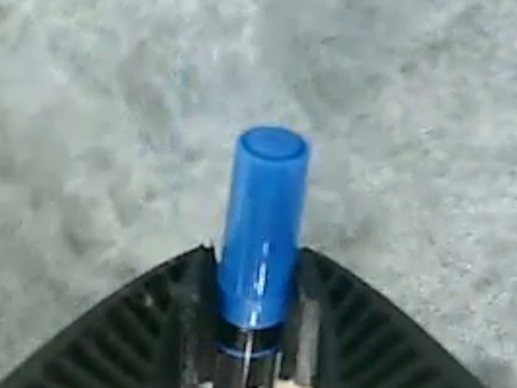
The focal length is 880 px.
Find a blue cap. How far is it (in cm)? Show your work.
Pixel: (264, 199)
Edges: (248, 331), (276, 128)
Apparent size = √((276 - 248)² + (331 - 128)²) = 205 px
Actual size ≈ 2.9 cm
Depth = focal length · actual size / apparent size = 880 · 2.9 / 205 = 12.4 cm
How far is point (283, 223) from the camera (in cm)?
12.1
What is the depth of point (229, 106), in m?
0.199
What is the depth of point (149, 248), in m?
0.212
